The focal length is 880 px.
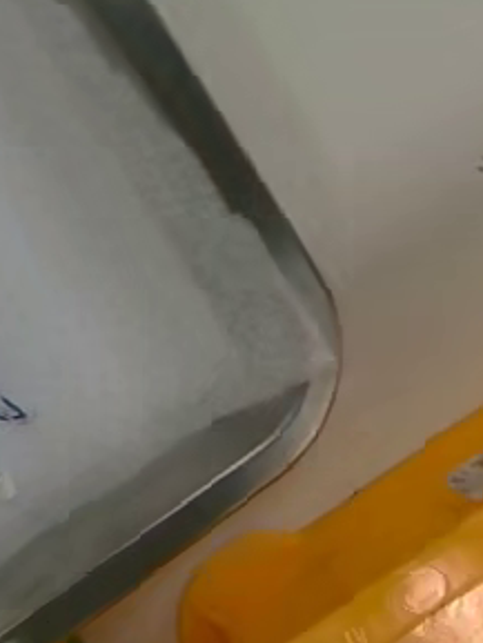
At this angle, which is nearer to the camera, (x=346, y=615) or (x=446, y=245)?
(x=346, y=615)

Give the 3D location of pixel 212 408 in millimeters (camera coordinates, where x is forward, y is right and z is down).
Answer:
(249, -8, 24)

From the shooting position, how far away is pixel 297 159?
0.841 feet

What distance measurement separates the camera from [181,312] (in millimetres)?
246

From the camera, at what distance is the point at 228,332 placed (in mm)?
249

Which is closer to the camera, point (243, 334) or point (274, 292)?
point (274, 292)

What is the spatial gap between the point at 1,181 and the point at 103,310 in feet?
0.15

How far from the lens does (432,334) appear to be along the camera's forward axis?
10.95 inches

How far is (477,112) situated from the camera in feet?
0.89

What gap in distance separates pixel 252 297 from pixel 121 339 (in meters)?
0.04

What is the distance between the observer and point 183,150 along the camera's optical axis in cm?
21.4

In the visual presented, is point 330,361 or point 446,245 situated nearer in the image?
point 330,361

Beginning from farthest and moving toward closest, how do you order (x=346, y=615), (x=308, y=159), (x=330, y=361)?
(x=308, y=159) → (x=330, y=361) → (x=346, y=615)

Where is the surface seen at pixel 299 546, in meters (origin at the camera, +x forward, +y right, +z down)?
(0.269, 0.017, 0.067)

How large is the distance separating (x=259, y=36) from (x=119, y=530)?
0.14 meters

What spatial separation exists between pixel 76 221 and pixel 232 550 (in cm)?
11.0

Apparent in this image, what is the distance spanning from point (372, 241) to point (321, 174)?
26 millimetres

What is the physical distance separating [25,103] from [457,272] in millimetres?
140

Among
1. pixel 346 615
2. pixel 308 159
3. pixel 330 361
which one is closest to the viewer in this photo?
pixel 346 615

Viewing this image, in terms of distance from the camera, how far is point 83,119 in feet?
0.76

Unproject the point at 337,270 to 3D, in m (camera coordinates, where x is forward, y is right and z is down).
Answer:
(0.265, 0.028, -0.015)

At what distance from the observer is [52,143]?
0.752 feet

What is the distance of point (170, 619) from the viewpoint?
0.878 feet
